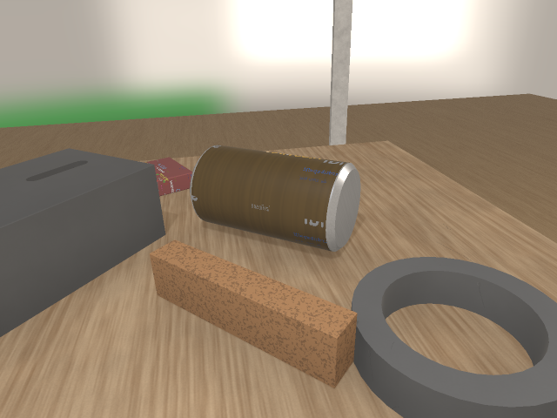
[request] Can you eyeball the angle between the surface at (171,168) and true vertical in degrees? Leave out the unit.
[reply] 90
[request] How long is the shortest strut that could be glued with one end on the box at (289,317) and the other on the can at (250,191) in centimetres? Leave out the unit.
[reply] 5.5
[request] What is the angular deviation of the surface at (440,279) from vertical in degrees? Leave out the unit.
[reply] 0
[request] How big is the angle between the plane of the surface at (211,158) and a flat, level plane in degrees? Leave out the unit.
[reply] 29
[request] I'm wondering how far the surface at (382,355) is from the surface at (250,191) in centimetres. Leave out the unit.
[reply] 15.2
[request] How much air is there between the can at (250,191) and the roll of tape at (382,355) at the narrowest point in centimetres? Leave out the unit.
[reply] 4.3
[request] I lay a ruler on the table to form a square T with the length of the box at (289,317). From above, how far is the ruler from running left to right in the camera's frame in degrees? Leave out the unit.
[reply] 54
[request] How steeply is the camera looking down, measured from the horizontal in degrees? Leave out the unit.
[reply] 25
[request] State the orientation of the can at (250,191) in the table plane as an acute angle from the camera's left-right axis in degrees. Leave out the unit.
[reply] 27
